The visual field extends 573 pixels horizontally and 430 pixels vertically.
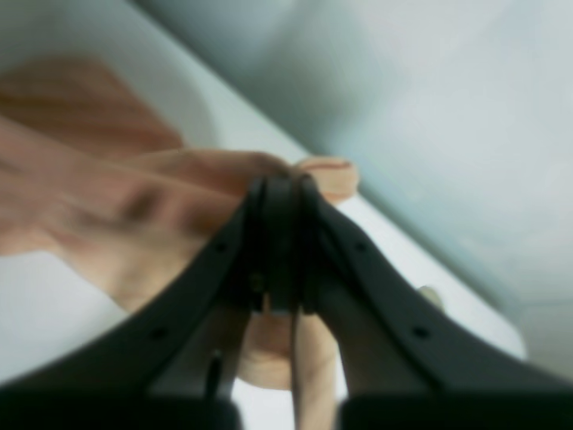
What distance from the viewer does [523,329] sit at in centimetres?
61.2

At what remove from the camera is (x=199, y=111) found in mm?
465

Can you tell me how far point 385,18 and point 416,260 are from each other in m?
0.354

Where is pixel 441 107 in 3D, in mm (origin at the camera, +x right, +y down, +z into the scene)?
(195, -135, 407)

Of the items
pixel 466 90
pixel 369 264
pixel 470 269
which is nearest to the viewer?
pixel 369 264

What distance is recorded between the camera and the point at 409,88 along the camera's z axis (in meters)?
0.409

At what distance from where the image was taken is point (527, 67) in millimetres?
332

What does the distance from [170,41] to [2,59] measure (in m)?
0.204

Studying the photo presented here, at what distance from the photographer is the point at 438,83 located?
38.9 cm

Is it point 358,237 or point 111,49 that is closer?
point 358,237

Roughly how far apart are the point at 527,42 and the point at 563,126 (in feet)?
0.352

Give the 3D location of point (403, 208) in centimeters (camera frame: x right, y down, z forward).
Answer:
(19.8, -1.1, 54.9)

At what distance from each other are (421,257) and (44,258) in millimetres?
519

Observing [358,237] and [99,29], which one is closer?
[358,237]

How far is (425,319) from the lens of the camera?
61 millimetres

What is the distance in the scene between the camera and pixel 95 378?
0.049 metres

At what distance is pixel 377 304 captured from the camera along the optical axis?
0.065 metres
